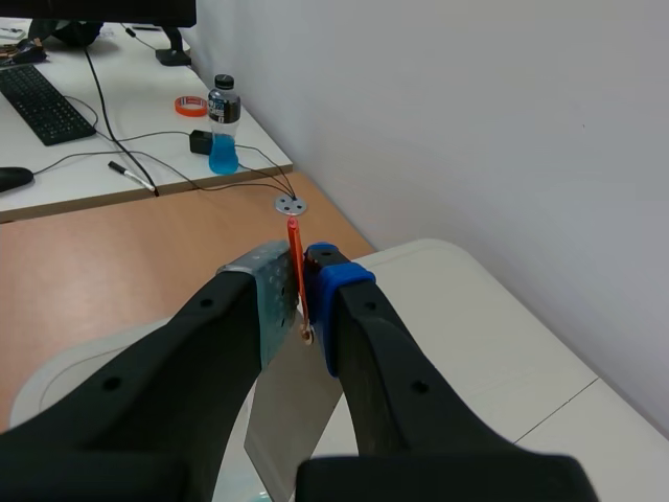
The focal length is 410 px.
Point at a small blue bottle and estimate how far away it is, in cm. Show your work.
Location: (224, 99)
Opposite edges: (224, 74), (224, 174)
Apparent span = 174 - 74 = 100 px
Real span ≈ 22.7 cm
Depth = focal length * real span / apparent span = 410 * 22.7 / 100 = 93.1 cm
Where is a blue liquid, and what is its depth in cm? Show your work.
Location: (224, 162)
Opposite edges: (223, 135), (223, 174)
Apparent span = 174 - 135 = 39 px
Real span ≈ 9.0 cm
Depth = focal length * real span / apparent span = 410 * 9.0 / 39 = 94.6 cm
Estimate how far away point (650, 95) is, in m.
0.427
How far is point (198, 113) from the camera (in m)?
1.147
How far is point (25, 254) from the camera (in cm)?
71.1
